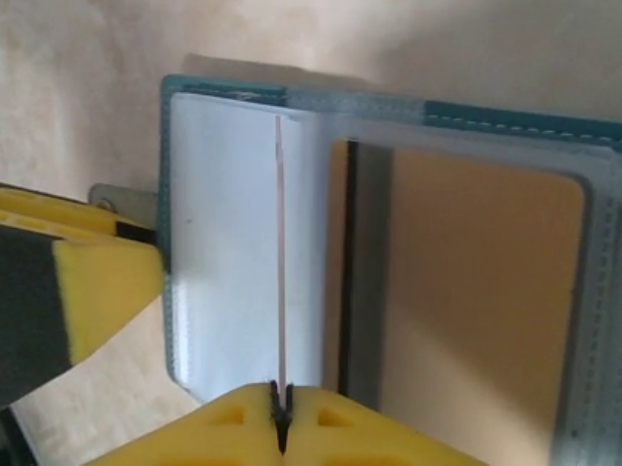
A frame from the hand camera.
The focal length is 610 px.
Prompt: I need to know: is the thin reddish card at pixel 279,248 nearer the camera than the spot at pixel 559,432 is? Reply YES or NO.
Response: NO.

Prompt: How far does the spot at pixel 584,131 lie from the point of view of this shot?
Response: Approximately 9.8 centimeters.

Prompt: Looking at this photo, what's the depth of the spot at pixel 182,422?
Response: Approximately 7.9 centimeters.

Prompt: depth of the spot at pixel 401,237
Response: Approximately 11.5 centimeters.

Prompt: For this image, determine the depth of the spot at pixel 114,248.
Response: Approximately 17.3 centimeters.

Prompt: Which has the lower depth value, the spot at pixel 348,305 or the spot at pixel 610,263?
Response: The spot at pixel 610,263.

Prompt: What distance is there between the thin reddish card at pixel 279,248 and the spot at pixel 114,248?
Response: Approximately 5.6 centimeters.

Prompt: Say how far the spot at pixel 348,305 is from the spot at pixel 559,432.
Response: Approximately 4.7 centimeters.

